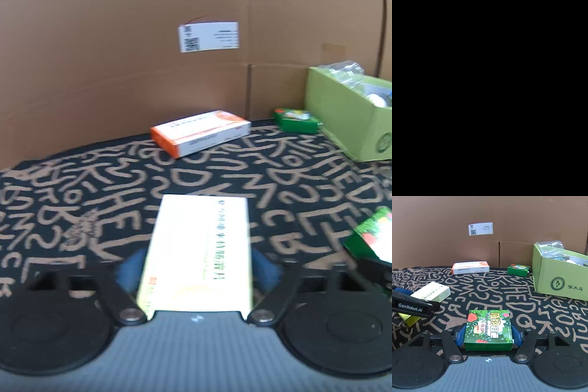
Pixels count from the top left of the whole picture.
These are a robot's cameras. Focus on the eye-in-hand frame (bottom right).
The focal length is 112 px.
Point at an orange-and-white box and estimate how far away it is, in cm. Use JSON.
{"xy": [471, 267], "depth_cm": 31.9}
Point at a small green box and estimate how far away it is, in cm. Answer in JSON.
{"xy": [518, 270], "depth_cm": 30.8}
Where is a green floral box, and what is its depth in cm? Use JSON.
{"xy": [488, 329], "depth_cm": 12.1}
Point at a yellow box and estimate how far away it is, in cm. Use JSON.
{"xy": [434, 292], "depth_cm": 21.5}
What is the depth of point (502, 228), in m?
0.299
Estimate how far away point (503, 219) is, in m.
0.280
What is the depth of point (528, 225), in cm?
27.8
